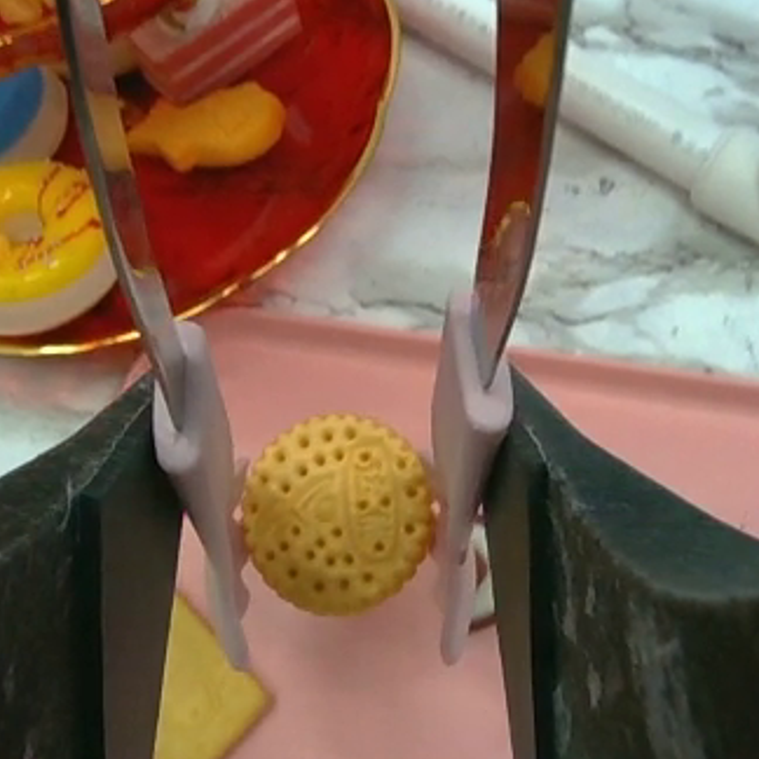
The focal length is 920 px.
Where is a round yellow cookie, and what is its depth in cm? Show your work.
Pixel: (336, 507)
Opposite edges: (337, 415), (337, 614)
Span in the image = 614 - 415 = 199 px
True span ≈ 4.7 cm
Depth = focal length · true span / span in the image = 920 · 4.7 / 199 = 21.7 cm
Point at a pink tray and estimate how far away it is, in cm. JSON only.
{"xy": [378, 734], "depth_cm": 25.4}
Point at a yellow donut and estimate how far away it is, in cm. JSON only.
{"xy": [17, 258], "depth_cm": 30.2}
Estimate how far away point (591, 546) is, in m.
0.081
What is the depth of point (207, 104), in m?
0.360
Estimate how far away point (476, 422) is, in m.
0.112
